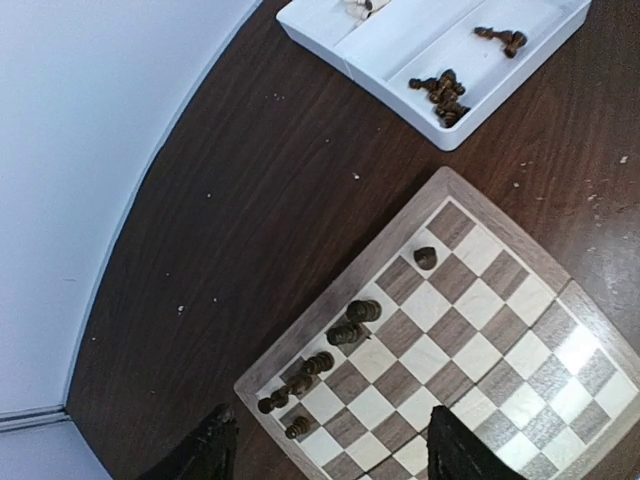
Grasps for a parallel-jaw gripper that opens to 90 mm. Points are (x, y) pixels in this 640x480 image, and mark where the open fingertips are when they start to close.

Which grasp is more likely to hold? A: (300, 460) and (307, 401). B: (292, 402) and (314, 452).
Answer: A

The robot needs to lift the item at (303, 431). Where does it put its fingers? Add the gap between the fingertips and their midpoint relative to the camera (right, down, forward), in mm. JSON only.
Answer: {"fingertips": [[282, 424], [317, 435]], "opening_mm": 35, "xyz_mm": [-27, 160, 271]}

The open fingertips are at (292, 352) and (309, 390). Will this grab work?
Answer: No

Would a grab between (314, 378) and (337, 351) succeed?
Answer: Yes

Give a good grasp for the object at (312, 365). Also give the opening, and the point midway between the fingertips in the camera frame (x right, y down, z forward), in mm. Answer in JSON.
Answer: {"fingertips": [[314, 341], [332, 380]], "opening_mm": 36, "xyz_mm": [-5, 92, 270]}

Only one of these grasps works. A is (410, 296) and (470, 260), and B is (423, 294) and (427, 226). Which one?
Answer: B

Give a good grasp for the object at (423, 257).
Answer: [[425, 282], [427, 237]]

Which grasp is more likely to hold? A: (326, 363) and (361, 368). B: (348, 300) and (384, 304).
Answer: B

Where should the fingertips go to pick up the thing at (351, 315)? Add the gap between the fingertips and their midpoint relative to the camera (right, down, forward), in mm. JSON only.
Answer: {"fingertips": [[357, 294], [382, 320]], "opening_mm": 28, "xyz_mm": [31, 44, 254]}

